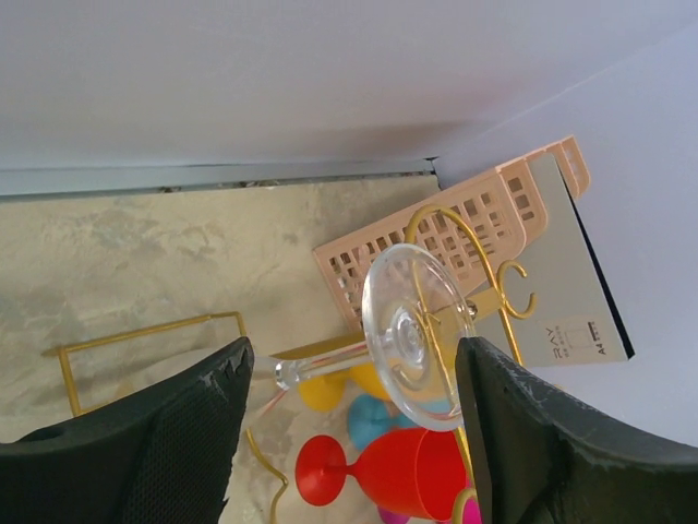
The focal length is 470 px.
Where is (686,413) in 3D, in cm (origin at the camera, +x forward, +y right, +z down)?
(72.0, 55.7, 24.9)

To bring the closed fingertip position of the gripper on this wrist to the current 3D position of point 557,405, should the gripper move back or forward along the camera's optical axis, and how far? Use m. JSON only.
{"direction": "back", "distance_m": 0.060}

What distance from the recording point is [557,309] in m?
0.515

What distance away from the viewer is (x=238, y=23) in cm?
31.9

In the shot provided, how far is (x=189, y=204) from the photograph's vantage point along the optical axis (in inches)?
20.37

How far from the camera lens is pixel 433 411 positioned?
0.164 m

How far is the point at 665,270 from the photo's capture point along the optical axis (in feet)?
2.325

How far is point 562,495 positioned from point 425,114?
0.618 metres

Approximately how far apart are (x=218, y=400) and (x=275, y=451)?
1.372ft

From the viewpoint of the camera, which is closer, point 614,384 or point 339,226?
point 339,226

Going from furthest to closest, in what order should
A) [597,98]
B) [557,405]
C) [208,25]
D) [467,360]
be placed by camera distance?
1. [597,98]
2. [208,25]
3. [467,360]
4. [557,405]

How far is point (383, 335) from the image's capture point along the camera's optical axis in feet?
0.541

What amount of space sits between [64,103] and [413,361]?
31.9 centimetres

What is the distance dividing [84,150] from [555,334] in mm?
514

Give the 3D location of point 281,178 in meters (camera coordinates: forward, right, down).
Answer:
(0.629, -0.087, -0.110)

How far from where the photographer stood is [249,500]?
465mm

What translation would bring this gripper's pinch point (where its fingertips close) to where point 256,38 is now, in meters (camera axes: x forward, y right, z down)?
(0.193, -0.070, -0.186)

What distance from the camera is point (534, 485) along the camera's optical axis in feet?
0.278

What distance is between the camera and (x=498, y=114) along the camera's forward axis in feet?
2.537

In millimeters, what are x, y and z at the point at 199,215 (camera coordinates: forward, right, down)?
(522, -161, -50)

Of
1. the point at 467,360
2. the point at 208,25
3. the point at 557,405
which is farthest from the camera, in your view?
the point at 208,25

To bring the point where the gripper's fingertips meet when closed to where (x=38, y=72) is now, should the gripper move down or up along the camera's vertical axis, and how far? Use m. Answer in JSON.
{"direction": "up", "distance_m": 0.143}

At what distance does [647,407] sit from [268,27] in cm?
82.1

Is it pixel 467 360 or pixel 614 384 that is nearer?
pixel 467 360

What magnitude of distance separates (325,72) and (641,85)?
1.837 ft

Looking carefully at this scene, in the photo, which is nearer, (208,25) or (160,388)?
(160,388)

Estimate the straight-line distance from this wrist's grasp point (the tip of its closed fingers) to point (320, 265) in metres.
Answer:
0.475
